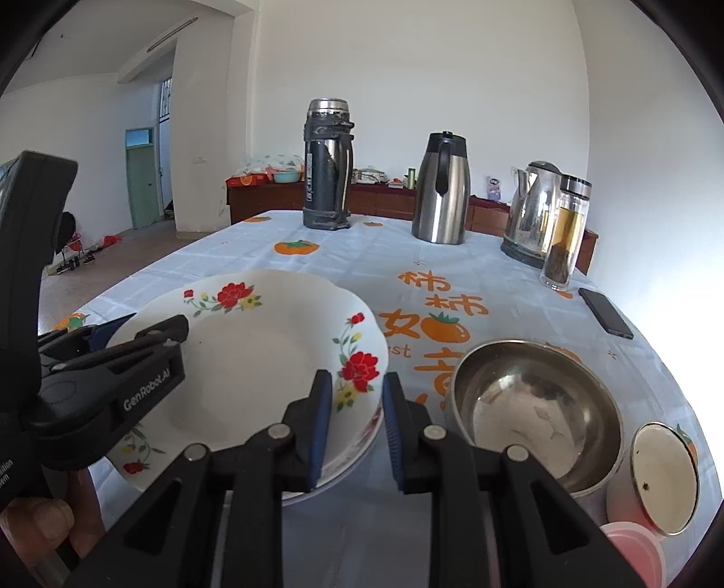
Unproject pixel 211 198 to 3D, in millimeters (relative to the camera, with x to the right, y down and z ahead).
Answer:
(-1862, -1460, 3078)

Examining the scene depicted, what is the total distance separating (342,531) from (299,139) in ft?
10.164

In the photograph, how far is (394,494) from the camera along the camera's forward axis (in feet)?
0.460

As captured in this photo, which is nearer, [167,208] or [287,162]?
[287,162]

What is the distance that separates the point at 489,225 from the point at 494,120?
41.57 inches

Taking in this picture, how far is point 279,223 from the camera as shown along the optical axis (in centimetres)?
71.0

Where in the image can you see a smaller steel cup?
(665, 480)

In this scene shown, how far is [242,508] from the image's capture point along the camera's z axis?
0.150ft

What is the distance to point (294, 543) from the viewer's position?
0.109m

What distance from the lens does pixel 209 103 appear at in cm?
243.0

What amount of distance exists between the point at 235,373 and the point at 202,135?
3911mm

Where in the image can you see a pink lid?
[634, 547]

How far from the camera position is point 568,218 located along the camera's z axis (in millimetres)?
371

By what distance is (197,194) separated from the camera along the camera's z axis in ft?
10.249

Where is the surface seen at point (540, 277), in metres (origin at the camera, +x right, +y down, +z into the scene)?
(0.370, -0.065, 0.460)

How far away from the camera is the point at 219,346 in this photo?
17.4cm

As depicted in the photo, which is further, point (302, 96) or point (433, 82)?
point (302, 96)

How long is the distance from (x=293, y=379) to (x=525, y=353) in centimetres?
16.0

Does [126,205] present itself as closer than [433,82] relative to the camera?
No

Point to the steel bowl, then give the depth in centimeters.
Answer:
[539,407], 15.1 centimeters
